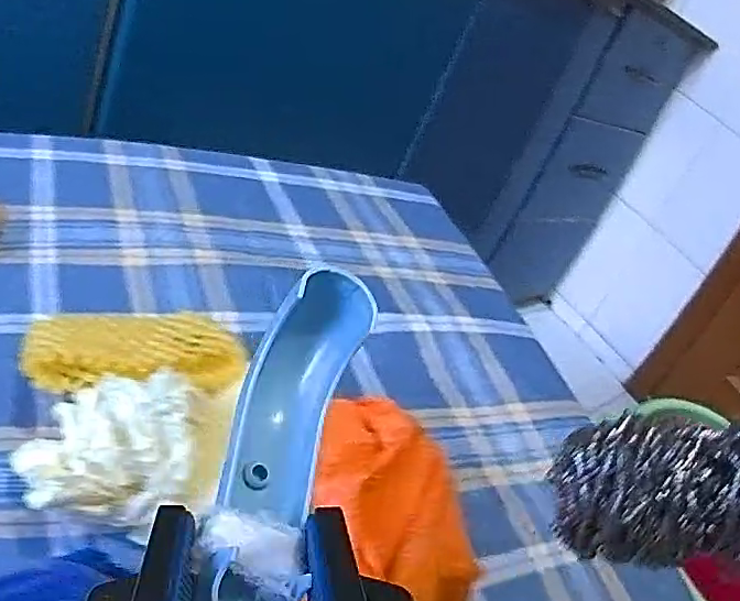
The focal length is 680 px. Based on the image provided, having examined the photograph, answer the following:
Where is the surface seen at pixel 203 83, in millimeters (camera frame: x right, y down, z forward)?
(-165, -226, 662)

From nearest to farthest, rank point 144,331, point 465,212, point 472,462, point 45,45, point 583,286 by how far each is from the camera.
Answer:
point 144,331 < point 472,462 < point 45,45 < point 465,212 < point 583,286

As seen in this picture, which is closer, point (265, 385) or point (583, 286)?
point (265, 385)

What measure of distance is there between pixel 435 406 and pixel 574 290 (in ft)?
4.567

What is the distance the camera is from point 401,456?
0.254 m

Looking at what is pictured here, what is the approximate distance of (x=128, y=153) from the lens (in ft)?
1.372

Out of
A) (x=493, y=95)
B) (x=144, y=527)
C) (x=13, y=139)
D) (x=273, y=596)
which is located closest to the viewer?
(x=273, y=596)

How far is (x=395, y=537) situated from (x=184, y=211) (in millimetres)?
235

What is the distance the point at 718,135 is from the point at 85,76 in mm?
1289

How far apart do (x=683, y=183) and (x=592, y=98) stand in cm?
39.3

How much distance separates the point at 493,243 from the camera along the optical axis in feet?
4.278

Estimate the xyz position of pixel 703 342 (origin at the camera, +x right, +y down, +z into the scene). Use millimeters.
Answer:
(762, 82, 1414)

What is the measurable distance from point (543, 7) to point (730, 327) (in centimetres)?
84.6

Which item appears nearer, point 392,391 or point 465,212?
point 392,391

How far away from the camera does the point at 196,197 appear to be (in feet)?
1.330

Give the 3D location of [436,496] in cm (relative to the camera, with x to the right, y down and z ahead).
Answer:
(2.8, 7.6, 25.9)

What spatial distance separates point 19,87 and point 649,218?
4.419 ft

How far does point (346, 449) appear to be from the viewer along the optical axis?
0.246 meters

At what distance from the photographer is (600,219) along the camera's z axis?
1.554 meters

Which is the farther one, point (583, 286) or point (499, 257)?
point (583, 286)

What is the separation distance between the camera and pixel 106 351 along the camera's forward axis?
0.790 ft

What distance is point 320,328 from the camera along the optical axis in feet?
0.517

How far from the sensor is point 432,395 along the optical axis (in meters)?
0.349
